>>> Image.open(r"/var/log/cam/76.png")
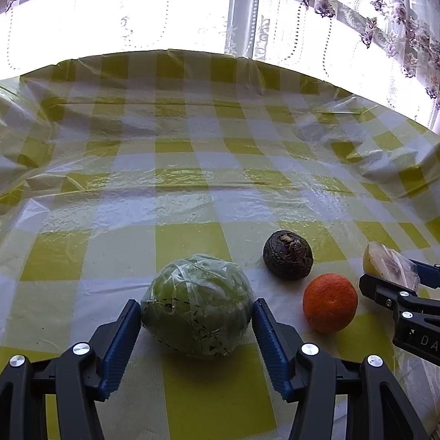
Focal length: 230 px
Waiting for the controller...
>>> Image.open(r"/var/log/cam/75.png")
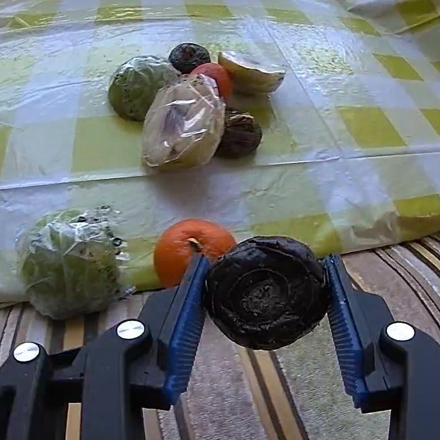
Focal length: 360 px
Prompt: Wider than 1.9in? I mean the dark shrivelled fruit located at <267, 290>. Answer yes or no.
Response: no

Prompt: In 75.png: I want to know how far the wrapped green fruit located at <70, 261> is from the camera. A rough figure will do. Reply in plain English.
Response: The estimated depth of the wrapped green fruit located at <70, 261> from the camera is 6in.

